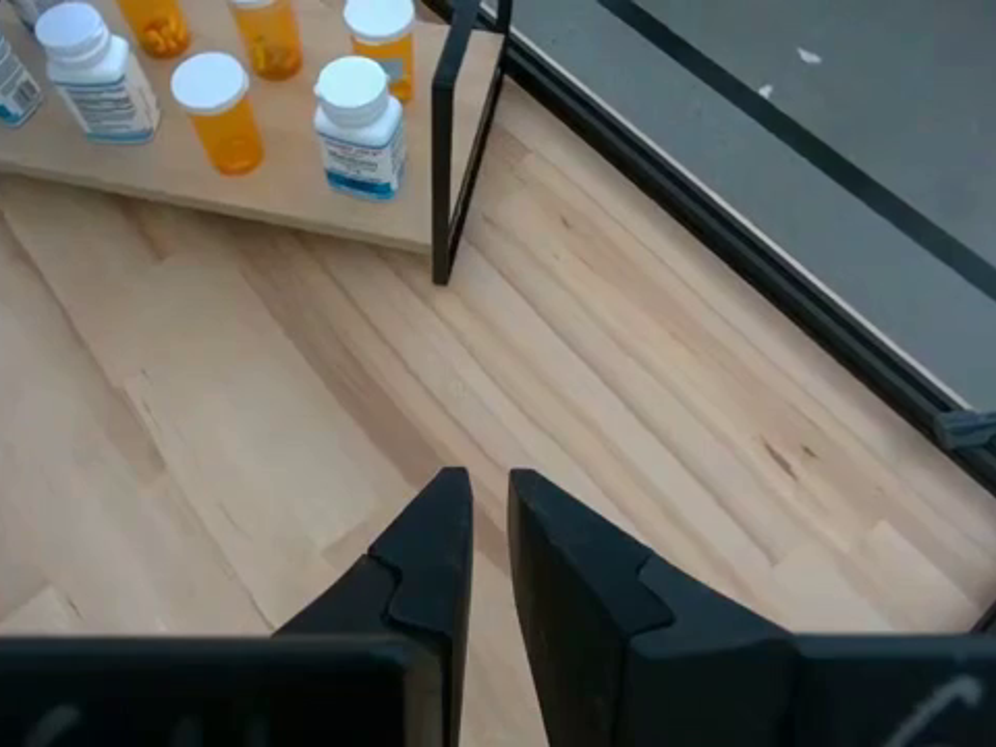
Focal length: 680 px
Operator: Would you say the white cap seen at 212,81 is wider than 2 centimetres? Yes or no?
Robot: Yes.
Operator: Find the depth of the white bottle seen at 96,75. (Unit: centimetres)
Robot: 41.7 centimetres.
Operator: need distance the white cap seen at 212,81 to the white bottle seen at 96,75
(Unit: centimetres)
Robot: 7.7 centimetres.
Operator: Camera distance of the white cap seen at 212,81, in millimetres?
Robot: 407 millimetres.
